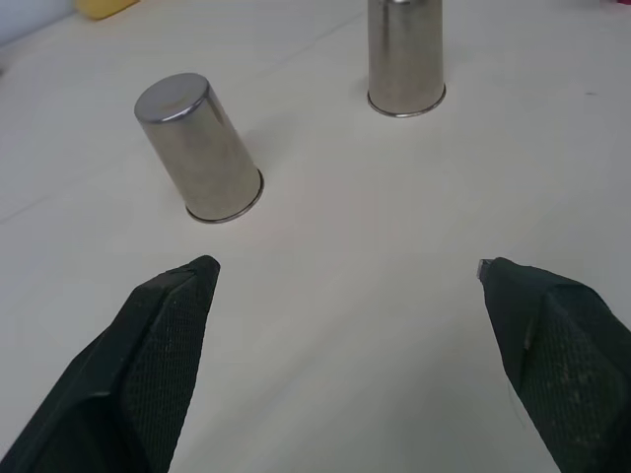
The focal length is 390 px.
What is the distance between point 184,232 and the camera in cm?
25.2

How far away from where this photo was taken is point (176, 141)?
208 mm

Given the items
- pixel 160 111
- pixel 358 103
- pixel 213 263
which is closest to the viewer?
pixel 213 263

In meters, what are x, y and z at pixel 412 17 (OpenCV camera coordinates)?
(0.056, -0.128, 0.223)

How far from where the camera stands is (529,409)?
0.08 meters

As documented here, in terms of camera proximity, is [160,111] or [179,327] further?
[160,111]

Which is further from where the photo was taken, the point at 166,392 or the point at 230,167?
the point at 230,167

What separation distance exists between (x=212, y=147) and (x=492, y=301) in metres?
0.17

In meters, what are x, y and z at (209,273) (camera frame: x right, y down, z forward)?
(-0.026, 0.009, 0.097)

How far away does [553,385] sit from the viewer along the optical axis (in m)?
0.07

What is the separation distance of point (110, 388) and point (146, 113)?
0.18m

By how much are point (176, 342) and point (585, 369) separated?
0.236 feet

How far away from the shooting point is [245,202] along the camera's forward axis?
0.25 m

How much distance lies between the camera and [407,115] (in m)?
0.28

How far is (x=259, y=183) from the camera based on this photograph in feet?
0.86

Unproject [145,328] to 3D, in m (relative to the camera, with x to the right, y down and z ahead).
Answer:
(-0.029, 0.015, 0.066)

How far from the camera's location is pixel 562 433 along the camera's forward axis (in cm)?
6.8

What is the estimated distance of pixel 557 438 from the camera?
0.227ft

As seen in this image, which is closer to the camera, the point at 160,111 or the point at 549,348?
the point at 549,348

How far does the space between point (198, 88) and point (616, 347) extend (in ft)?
0.68

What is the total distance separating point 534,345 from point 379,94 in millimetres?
230

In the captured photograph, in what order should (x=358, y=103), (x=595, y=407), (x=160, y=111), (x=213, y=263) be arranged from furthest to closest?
(x=358, y=103), (x=160, y=111), (x=213, y=263), (x=595, y=407)

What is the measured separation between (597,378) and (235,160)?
0.21 meters
